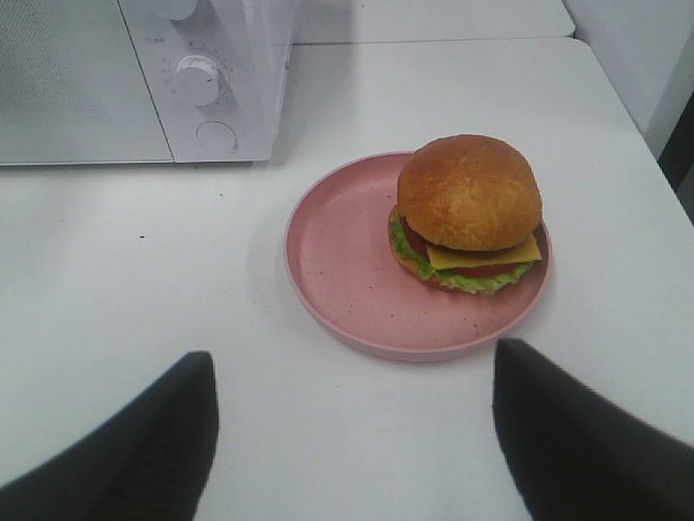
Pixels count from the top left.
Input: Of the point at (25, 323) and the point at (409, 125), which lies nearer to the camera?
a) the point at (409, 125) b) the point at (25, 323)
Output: b)
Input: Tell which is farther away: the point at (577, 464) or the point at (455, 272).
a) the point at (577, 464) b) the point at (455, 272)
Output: b)
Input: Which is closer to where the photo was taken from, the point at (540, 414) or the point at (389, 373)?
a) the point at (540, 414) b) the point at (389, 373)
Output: a)
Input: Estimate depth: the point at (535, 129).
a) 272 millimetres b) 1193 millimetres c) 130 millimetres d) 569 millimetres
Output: d)
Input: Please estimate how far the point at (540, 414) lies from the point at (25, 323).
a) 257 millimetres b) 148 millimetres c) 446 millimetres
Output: c)
